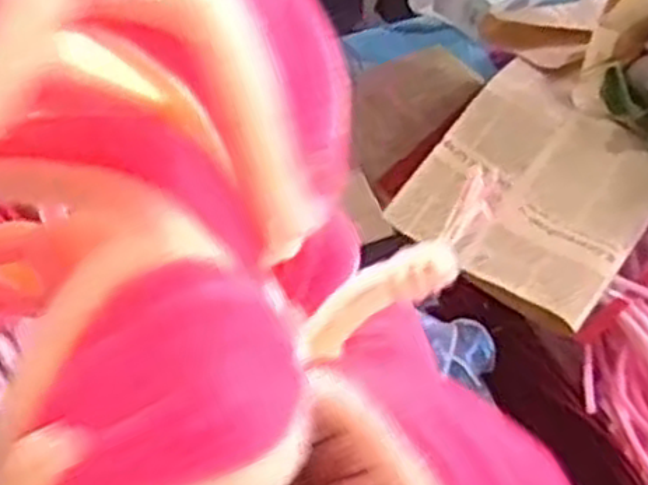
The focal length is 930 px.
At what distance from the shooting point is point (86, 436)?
12.1 centimetres

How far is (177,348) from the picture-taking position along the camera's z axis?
131 mm

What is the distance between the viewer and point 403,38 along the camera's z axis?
1.169m

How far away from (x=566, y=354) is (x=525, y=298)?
100 mm

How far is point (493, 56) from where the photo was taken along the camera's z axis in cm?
112.1

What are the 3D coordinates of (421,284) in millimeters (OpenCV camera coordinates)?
(17, 8, 175)

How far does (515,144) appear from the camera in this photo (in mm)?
883

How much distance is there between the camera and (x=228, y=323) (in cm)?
13.8

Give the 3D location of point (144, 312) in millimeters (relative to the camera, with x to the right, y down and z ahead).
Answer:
(-26, 10, 132)

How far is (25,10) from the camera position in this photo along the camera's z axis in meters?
0.094

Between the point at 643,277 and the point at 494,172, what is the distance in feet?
0.514

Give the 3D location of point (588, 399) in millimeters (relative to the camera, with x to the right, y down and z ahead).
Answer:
(212, 128, 789)

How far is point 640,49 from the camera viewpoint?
3.192ft

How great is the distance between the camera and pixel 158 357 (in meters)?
0.130
